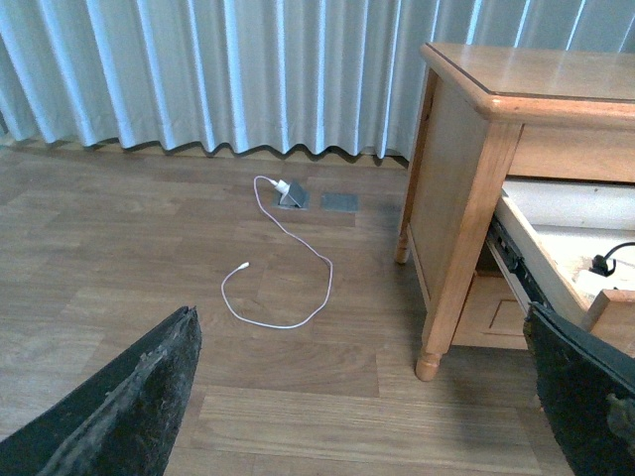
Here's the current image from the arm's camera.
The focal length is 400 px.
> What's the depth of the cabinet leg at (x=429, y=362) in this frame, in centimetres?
68.4 cm
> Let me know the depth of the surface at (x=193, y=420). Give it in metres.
0.643 m
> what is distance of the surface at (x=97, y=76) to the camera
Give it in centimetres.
142.9 cm
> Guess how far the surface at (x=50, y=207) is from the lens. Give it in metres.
1.191 m
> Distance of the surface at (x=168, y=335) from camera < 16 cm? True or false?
True
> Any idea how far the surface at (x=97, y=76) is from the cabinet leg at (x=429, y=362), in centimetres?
148.6 cm
